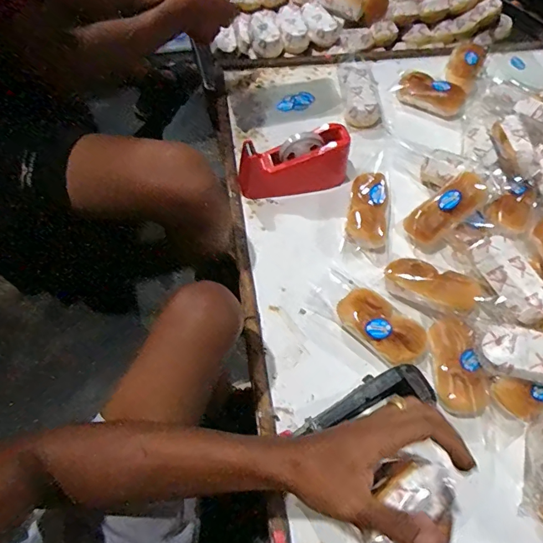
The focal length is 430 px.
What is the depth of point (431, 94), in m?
0.914
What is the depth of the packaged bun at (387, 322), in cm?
67.1
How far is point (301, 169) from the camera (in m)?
0.757
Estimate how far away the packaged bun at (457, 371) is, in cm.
64.0
